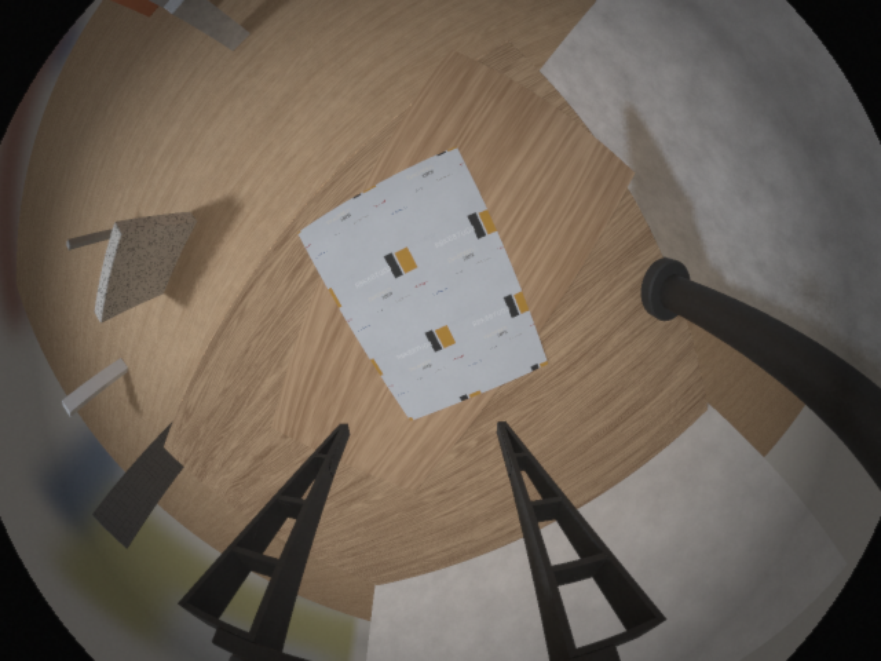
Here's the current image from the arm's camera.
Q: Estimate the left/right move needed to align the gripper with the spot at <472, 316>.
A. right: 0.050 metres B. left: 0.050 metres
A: A. right: 0.050 metres
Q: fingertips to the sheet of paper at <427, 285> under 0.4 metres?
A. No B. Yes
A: B. Yes
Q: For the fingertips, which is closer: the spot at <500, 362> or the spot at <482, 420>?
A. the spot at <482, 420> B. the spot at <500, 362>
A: B. the spot at <500, 362>
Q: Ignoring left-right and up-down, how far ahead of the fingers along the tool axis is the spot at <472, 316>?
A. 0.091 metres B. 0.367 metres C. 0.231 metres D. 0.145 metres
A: C. 0.231 metres
